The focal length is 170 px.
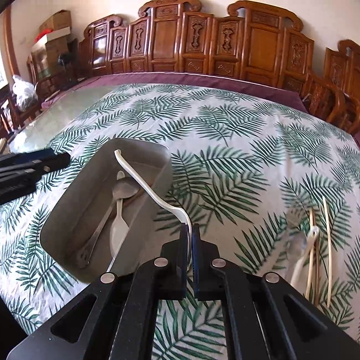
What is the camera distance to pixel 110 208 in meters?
0.24

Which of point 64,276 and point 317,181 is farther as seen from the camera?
point 317,181

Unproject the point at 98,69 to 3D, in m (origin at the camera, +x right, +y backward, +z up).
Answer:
(-0.824, -1.288, 1.100)

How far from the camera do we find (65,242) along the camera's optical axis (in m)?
0.20

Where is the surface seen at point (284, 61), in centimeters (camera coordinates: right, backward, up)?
(67.2, -76.0, 79.8)

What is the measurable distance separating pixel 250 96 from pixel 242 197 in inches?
16.61

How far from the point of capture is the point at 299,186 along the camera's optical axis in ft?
0.83

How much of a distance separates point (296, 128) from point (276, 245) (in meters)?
0.35

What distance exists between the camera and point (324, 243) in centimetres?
18.0

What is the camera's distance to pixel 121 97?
52.8 cm

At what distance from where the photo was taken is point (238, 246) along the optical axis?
0.652 feet

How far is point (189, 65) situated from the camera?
1.04m

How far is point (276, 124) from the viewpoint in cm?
38.1

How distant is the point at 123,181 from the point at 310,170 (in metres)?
0.36

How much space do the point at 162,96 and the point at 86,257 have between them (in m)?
0.49

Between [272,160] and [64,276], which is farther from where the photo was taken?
[272,160]

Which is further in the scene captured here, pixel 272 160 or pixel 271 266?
pixel 272 160
